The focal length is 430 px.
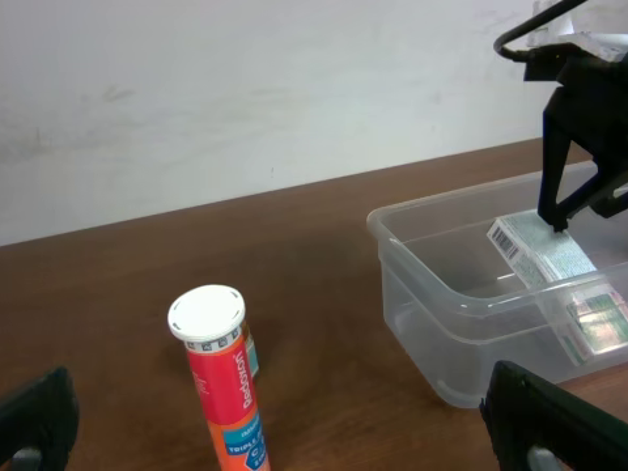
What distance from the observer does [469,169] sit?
65.3cm

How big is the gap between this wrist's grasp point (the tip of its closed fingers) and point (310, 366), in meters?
0.249

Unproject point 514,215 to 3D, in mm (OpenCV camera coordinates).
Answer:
(166, -17, 365)

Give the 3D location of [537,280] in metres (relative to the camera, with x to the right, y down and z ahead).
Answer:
(0.169, 0.034, 0.333)

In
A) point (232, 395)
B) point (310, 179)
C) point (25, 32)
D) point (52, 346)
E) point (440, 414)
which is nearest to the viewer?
point (232, 395)

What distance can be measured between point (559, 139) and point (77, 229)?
0.579 metres

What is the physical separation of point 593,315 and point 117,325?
38.2cm

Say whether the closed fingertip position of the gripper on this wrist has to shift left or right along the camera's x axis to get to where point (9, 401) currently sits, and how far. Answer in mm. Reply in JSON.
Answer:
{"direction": "left", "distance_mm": 47}

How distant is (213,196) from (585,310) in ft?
1.579

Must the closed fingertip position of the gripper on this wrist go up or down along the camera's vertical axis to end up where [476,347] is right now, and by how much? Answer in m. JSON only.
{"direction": "down", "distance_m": 0.032}

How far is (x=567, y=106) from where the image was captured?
0.266 meters

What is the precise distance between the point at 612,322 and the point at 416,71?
46.0 cm

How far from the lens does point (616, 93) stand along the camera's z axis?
243mm

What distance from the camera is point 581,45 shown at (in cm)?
28.6

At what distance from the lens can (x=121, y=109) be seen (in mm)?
530

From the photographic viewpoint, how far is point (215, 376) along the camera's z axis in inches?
7.24

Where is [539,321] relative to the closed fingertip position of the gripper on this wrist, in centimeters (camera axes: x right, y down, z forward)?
(14.0, 1.7, 16.4)

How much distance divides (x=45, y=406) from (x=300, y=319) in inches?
12.18

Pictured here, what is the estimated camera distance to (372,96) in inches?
24.78

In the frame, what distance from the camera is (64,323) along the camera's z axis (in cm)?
40.0

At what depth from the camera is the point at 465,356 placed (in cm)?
26.4

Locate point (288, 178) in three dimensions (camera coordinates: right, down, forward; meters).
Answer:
(-0.040, -0.086, 0.643)

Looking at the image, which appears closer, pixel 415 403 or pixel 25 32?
pixel 415 403

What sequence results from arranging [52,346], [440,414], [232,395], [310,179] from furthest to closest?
[310,179] > [52,346] > [440,414] > [232,395]

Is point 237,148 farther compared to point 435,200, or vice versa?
point 237,148

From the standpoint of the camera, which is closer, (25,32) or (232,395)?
(232,395)

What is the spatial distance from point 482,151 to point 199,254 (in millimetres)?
492
